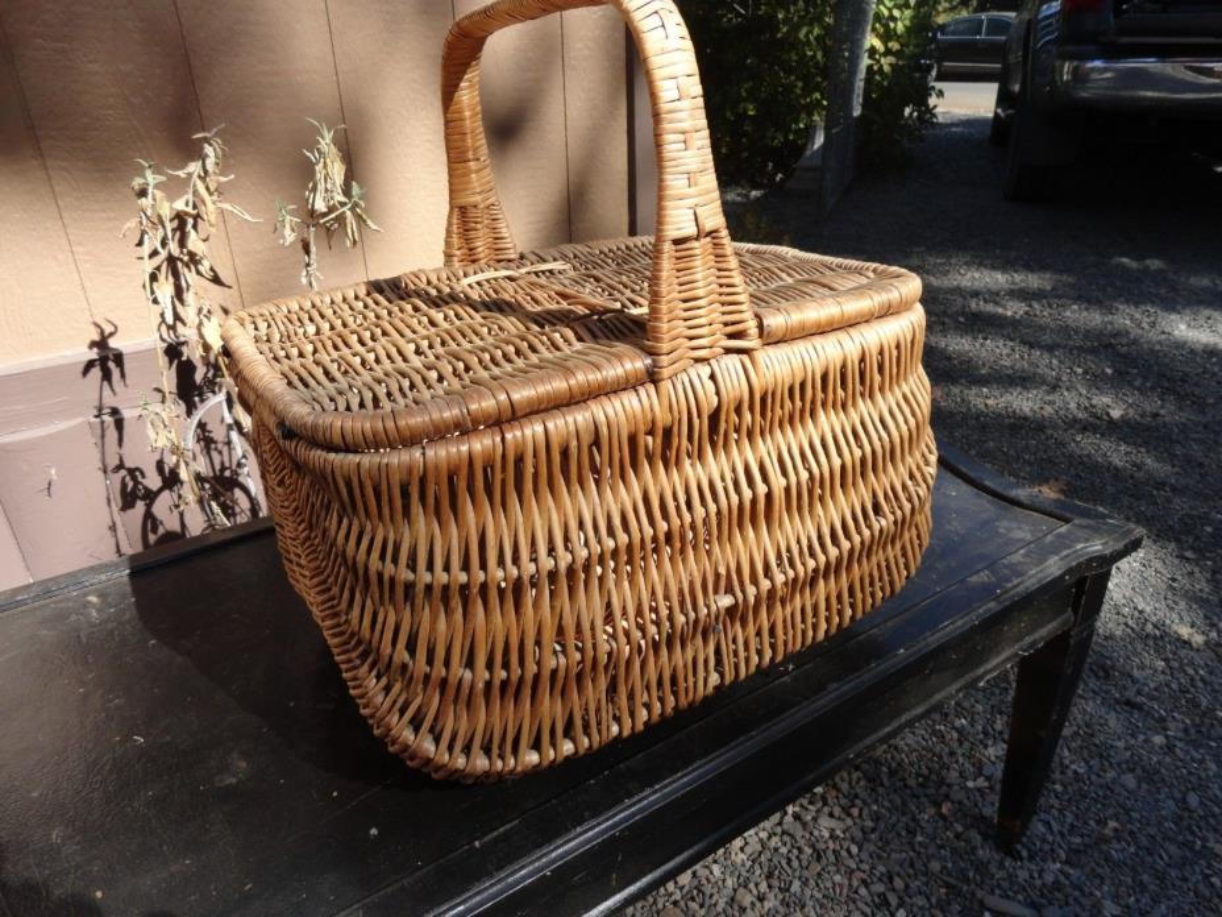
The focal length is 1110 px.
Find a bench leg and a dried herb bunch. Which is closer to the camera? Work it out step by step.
Bench leg: pixel (1044, 713), depth ≈ 86.0 cm
Dried herb bunch: pixel (190, 330), depth ≈ 104.2 cm
Compare the depths: 86.0 < 104.2
Closer to the camera: bench leg
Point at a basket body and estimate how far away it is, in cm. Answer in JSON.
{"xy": [614, 534], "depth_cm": 60.4}
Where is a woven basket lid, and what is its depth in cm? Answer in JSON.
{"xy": [503, 339], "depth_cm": 65.6}
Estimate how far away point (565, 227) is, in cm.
134.2
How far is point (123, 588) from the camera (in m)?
0.82
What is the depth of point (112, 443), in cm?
109.2
